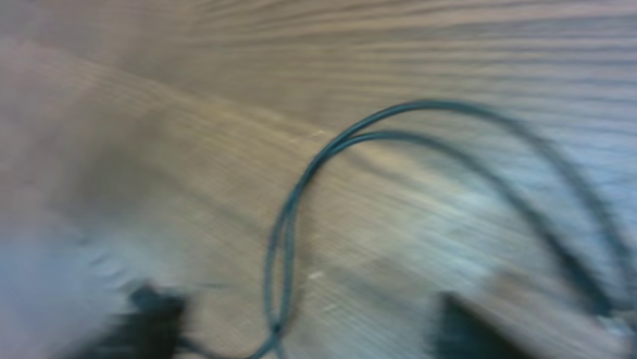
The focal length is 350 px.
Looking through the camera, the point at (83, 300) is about 32.6 centimetres away.
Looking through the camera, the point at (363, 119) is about 21.6 centimetres away.
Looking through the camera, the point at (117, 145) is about 34.1 centimetres away.
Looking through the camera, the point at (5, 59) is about 53.2 centimetres away.
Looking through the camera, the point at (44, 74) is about 45.6 centimetres away.
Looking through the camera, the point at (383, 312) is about 19.0 centimetres away.
